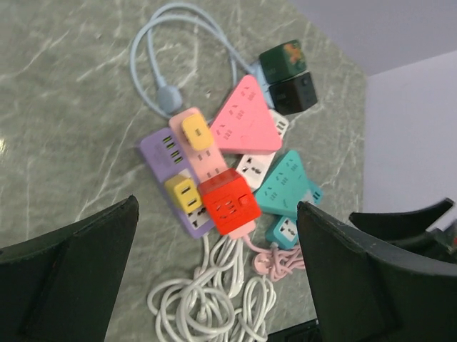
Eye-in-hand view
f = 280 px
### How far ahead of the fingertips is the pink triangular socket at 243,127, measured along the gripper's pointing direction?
25.4 cm.

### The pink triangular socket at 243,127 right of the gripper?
Yes.

